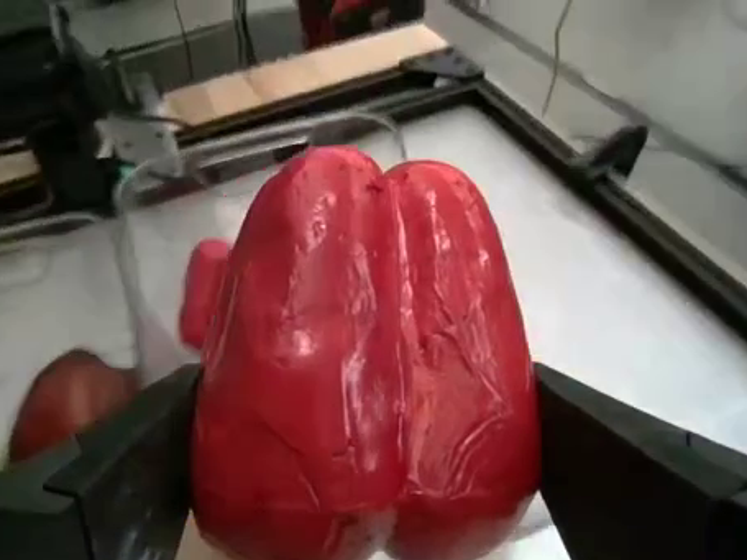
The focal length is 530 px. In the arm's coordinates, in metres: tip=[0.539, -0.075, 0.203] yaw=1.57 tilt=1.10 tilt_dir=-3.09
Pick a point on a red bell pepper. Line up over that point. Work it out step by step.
Red bell pepper: pixel (363, 353)
Where the gripper would land: (362, 386)
Offset right in the image ≈ 0.000 m
Offset up in the image ≈ -0.010 m, ignoring height (the point only appears above the landing spot because of the viewpoint)
Image right, in the arm's axes = (cos(yaw), sin(yaw)) = (cos(1.57), sin(1.57)) = (0.001, 1.000)
Image up, in the arm's axes = (-sin(yaw), cos(yaw)) = (-1.000, 0.001)
Move = offset right × image right + offset up × image up = 0.000 × (0.001, 1.000) + (-0.010) × (-1.000, 0.001) = (0.010, 0.000) m
New position = tip + move = (0.539, -0.075) + (0.010, 0.000) = (0.549, -0.075) m
Distance to move = √(0.010² + 0.000²) = 0.010 m
Lined up to begin with (within 0.02 m)? 0.010 < 0.02, so yes
